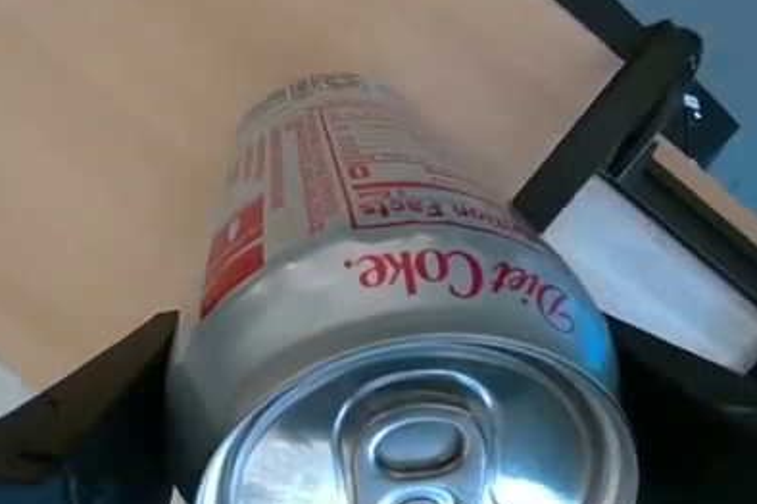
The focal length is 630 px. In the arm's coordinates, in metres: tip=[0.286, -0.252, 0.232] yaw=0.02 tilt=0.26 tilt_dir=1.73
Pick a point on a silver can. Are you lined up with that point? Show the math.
Silver can: pixel (402, 456)
Where the gripper would land: (385, 348)
Gap right in the picture ≈ 0.000 m
Gap up in the picture ≈ -0.004 m
Picture right, in the arm's axes = (cos(yaw), sin(yaw)) = (cos(0.02), sin(0.02)) = (1.000, 0.020)
Picture up, in the arm's axes = (-sin(yaw), cos(yaw)) = (-0.020, 1.000)
Move = gap right * picture right + gap up * picture up = 0.000 * (1.000, 0.020) + (-0.004) * (-0.020, 1.000) = (0.000, -0.004) m
Goal = tip + move = (0.286, -0.252) + (0.000, -0.004) = (0.286, -0.256) m
Length of the move = sqrt(0.000^2 + (-0.004)^2) = 0.004 m
Lined up (within 0.02 m)? 0.004 < 0.02, so yes
